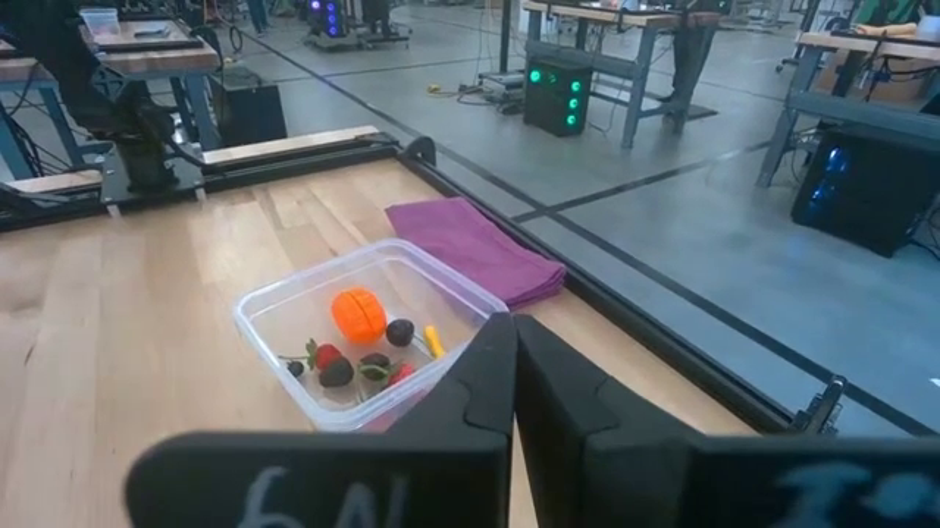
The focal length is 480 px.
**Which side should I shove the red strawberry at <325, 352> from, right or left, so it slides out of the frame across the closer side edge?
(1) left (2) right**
2

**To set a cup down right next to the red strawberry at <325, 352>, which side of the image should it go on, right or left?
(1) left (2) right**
1

